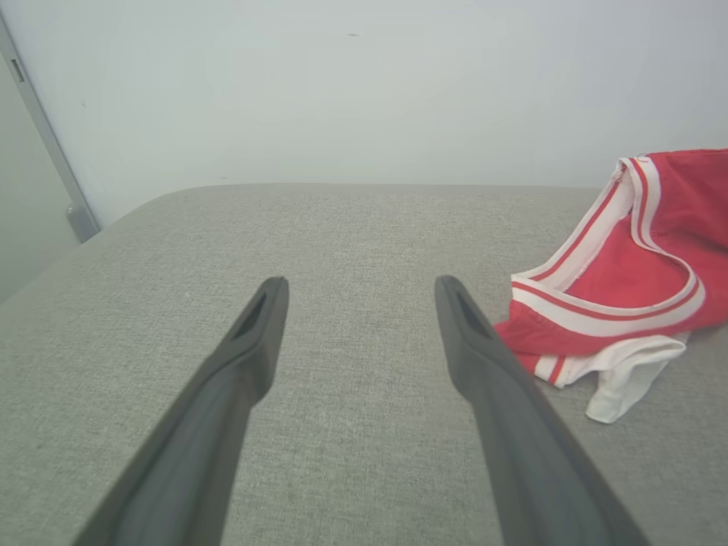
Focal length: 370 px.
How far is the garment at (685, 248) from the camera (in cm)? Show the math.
True size ≈ 12.0 cm
Edges: (632, 157), (727, 319)
Size in pixels = √((727 − 632)² + (319 − 157)²) = 188 px
Distance = focal length × true size / size in pixels = 370 × 12.0 / 188 = 23.6 cm
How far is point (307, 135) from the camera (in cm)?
65.8
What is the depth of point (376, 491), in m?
0.176
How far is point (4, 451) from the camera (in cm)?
19.9
